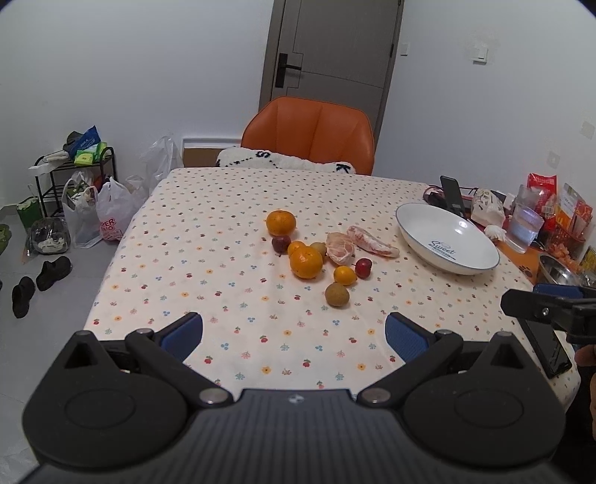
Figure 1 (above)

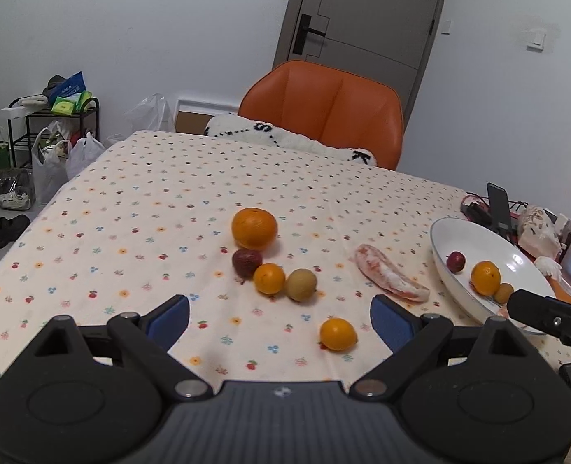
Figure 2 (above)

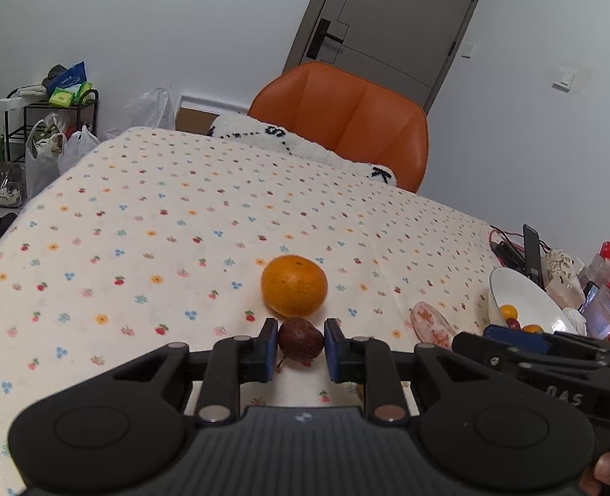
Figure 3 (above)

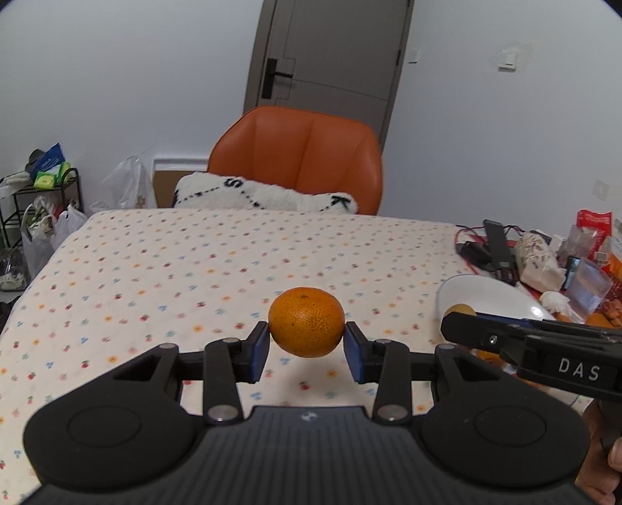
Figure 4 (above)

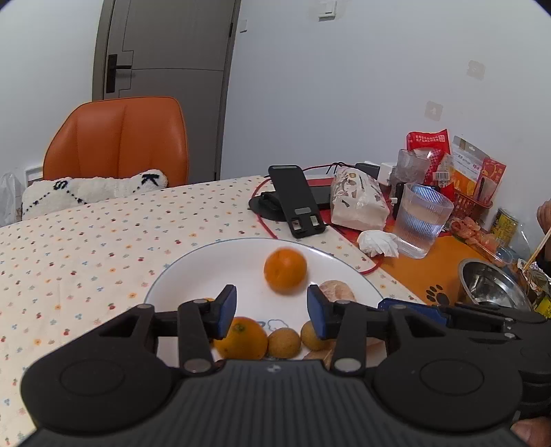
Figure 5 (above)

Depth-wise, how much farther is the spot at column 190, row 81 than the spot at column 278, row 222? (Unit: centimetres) 97.7 centimetres.
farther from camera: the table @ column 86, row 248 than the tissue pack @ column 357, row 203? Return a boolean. False
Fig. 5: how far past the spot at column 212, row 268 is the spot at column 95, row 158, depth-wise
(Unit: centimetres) 35.4 centimetres.
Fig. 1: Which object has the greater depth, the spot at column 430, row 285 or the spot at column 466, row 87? The spot at column 466, row 87.
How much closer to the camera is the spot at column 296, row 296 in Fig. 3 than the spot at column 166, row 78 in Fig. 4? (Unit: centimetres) 101.4 centimetres.
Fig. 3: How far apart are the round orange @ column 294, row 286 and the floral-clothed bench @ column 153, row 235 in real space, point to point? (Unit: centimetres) 12.0 centimetres.
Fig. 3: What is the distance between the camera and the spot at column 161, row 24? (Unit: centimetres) 109.9 centimetres.
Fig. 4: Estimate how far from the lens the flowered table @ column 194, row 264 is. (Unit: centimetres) 31.2 centimetres.
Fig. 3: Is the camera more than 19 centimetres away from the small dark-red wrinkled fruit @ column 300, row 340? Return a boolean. False
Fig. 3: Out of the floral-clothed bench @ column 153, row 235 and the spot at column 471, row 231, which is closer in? The floral-clothed bench @ column 153, row 235.
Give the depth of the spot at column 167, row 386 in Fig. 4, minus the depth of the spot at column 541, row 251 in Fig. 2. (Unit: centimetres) -34.8 centimetres.
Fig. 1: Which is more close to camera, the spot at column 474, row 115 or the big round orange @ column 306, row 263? The big round orange @ column 306, row 263.
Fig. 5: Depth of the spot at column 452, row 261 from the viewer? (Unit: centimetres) 37.4 centimetres.
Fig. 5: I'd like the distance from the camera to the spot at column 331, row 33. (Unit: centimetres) 80.4 centimetres.
